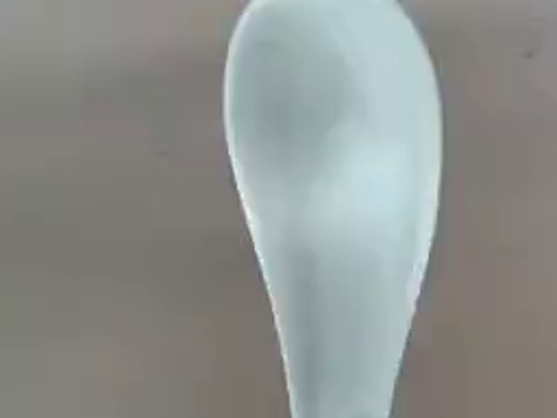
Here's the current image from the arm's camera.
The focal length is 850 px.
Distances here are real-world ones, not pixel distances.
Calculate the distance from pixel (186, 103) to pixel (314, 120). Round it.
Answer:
Around 31 cm.
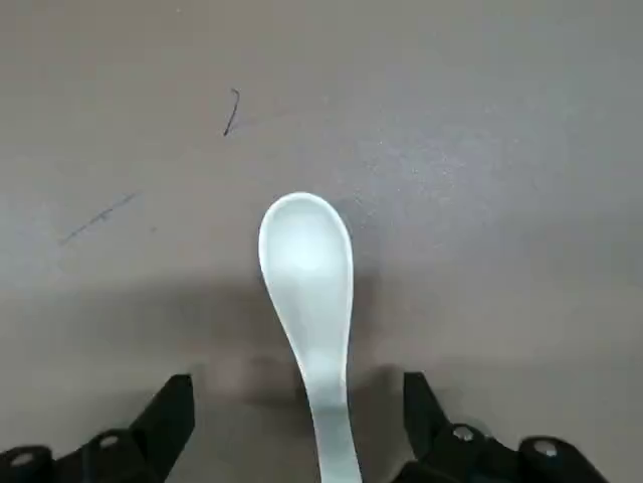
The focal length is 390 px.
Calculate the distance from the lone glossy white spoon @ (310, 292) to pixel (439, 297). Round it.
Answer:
Around 5 cm.
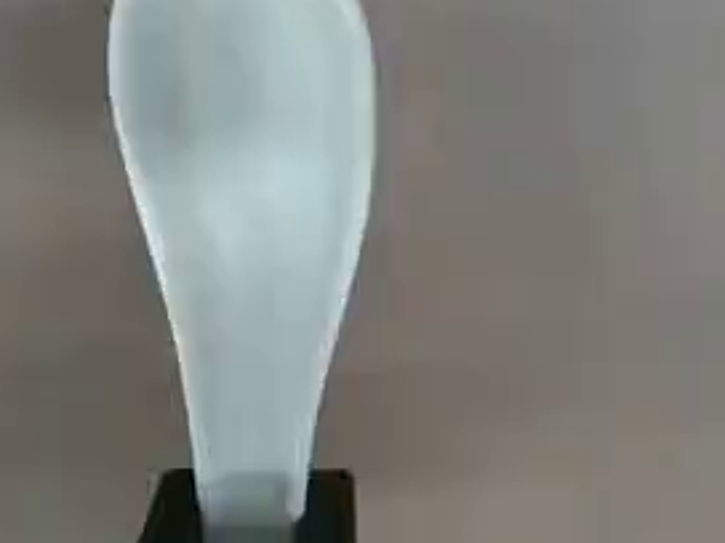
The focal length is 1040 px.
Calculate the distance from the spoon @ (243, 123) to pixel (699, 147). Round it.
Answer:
Around 11 cm.
